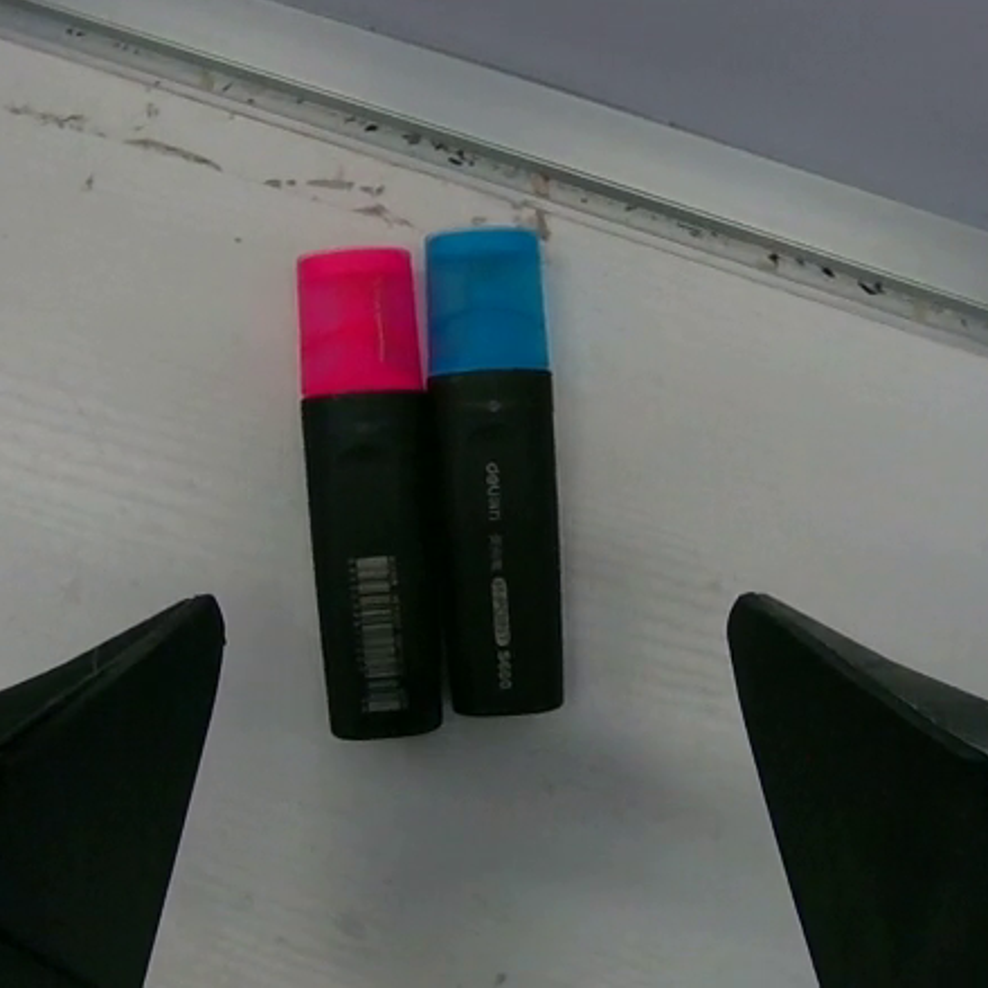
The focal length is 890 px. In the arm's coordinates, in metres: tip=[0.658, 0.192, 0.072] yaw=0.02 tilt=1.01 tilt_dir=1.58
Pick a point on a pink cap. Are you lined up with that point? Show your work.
Pink cap: at (356, 291)
Where the gripper would land if it went straight down: (470, 570)
Offset right in the picture ≈ -0.025 m
Offset up in the picture ≈ 0.060 m
Picture right, in the arm's axes = (cos(yaw), sin(yaw)) = (cos(0.02), sin(0.02)) = (1.000, 0.020)
Picture up, in the arm's axes = (-sin(yaw), cos(yaw)) = (-0.020, 1.000)
Move = offset right × picture right + offset up × picture up = -0.025 × (1.000, 0.020) + 0.060 × (-0.020, 1.000) = (-0.026, 0.059) m
Goal = tip + move = (0.658, 0.192) + (-0.026, 0.059) = (0.632, 0.251) m
Distance to move = √((-0.026)² + 0.059²) = 0.064 m
Lined up (within 0.02 m)? 0.064 ≥ 0.02, so no
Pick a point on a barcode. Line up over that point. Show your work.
Barcode: at (376, 581)
Where the gripper would land if it went straight down: (470, 570)
Offset right in the picture ≈ -0.020 m
Offset up in the picture ≈ -0.003 m
Picture right, in the arm's axes = (cos(yaw), sin(yaw)) = (cos(0.02), sin(0.02)) = (1.000, 0.020)
Picture up, in the arm's axes = (-sin(yaw), cos(yaw)) = (-0.020, 1.000)
Move = offset right × picture right + offset up × picture up = -0.020 × (1.000, 0.020) + (-0.003) × (-0.020, 1.000) = (-0.020, -0.003) m
Goal = tip + move = (0.658, 0.192) + (-0.020, -0.003) = (0.638, 0.189) m
Distance to move = √((-0.020)² + (-0.003)²) = 0.02022 m
Already lined up (within 0.02 m)? 0.02022 ≥ 0.02, so no
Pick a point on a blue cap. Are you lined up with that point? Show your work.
Blue cap: at (487, 280)
Where the gripper would land if it went straight down: (470, 570)
Offset right in the picture ≈ 0.003 m
Offset up in the picture ≈ 0.062 m
Picture right, in the arm's axes = (cos(yaw), sin(yaw)) = (cos(0.02), sin(0.02)) = (1.000, 0.020)
Picture up, in the arm's axes = (-sin(yaw), cos(yaw)) = (-0.020, 1.000)
Move = offset right × picture right + offset up × picture up = 0.003 × (1.000, 0.020) + 0.062 × (-0.020, 1.000) = (0.002, 0.062) m
Goal = tip + move = (0.658, 0.192) + (0.002, 0.062) = (0.660, 0.254) m
Distance to move = √(0.002² + 0.062²) = 0.062 m
Lined up (within 0.02 m)? 0.062 ≥ 0.02, so no
